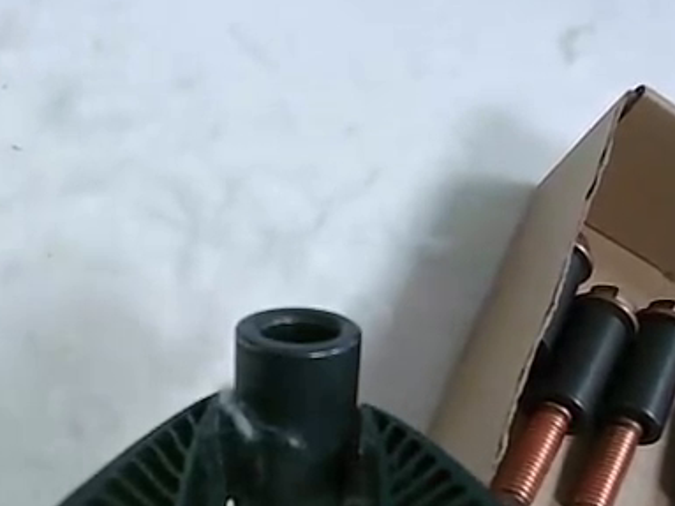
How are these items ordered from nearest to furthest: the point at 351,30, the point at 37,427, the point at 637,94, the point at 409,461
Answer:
the point at 409,461
the point at 37,427
the point at 637,94
the point at 351,30

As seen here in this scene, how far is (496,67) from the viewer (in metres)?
0.285

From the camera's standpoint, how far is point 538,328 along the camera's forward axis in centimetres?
17.3

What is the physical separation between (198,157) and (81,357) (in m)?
0.067

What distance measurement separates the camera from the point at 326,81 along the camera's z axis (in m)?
0.252

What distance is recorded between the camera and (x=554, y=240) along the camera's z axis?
0.666 ft

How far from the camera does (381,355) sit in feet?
0.676

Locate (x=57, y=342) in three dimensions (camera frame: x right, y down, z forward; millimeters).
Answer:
(-63, 20, 178)

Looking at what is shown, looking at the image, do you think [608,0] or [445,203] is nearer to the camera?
[445,203]

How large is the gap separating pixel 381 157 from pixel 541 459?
0.330 ft

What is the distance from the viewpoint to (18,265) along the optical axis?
184 millimetres

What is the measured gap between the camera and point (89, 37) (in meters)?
0.228

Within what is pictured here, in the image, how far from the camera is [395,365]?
0.206 meters

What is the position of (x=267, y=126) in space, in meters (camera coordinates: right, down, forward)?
(-0.020, -0.037, 0.233)

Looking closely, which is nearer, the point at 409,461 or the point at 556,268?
the point at 409,461

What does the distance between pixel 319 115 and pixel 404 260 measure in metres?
0.053

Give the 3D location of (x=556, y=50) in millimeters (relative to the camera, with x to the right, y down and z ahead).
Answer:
(81, -75, 303)

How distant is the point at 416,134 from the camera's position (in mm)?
253

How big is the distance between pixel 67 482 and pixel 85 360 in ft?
0.091

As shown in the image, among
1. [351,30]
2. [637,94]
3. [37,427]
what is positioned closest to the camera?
[37,427]

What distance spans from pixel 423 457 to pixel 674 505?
0.131 m

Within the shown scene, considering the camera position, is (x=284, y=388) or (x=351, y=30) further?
(x=351, y=30)

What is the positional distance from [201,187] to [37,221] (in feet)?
0.141
